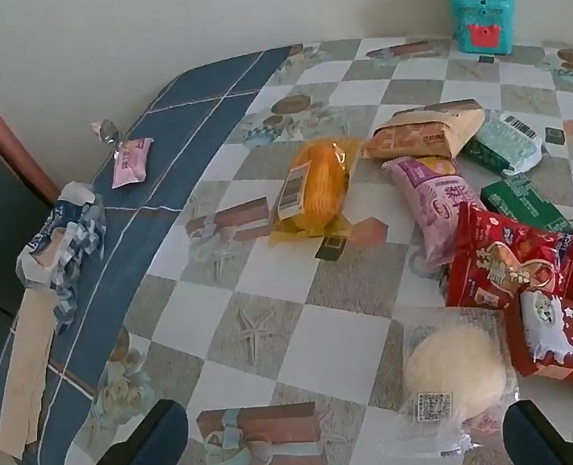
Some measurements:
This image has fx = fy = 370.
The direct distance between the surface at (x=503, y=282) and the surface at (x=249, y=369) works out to 18 centimetres.
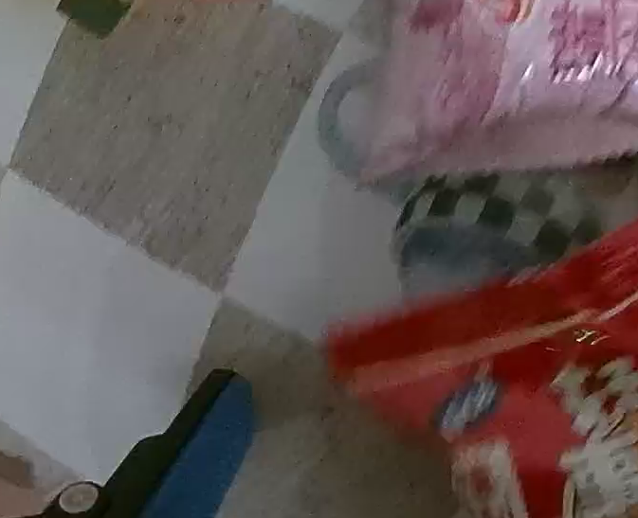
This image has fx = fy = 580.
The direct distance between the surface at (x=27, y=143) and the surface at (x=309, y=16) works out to 8 centimetres.
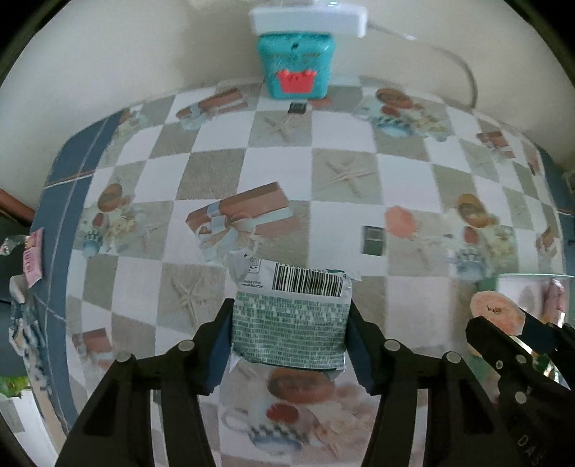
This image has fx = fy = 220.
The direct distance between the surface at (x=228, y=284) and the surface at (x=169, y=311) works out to 6 centimetres.
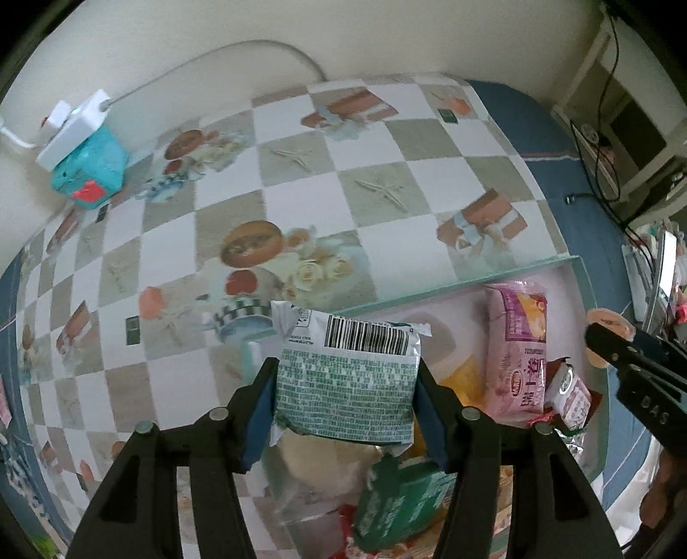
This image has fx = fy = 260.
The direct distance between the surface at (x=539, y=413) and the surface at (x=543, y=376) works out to 3 centimetres.
